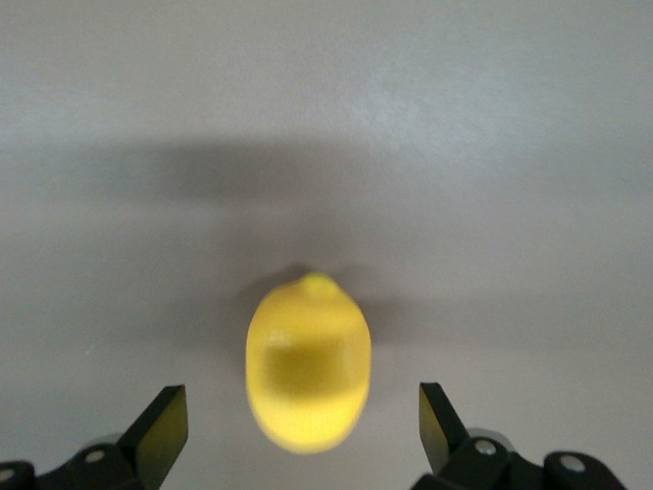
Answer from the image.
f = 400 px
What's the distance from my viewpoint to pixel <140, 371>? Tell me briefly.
Maybe 24.8 cm.
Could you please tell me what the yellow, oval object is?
It looks like a lemon, possibly a toy one.
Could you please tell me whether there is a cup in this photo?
No, there isn't.
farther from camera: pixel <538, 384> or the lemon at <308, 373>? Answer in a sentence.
Pixel <538, 384>, it's more distant.
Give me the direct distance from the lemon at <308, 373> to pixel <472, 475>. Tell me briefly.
About 9.9 cm.
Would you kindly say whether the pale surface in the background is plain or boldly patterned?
Plain, with soft shadows
